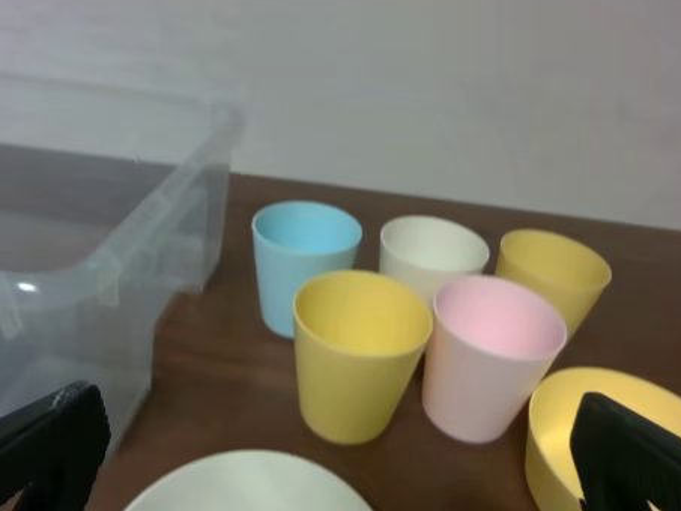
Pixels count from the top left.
Camera-to-spot at pixel (606, 188) range? Use m. No need to be exact.
About 0.60 metres
Tell me the distance from the viewpoint to the spot at pixel (472, 296). Use m. No need to be exact.
About 0.30 metres
Depth to the spot at pixel (531, 50), please. Use m. No need to be exact.
About 0.52 metres
Distance from camera: which is greater, the spot at pixel (289, 93) or the spot at pixel (531, 430)?
The spot at pixel (289, 93)
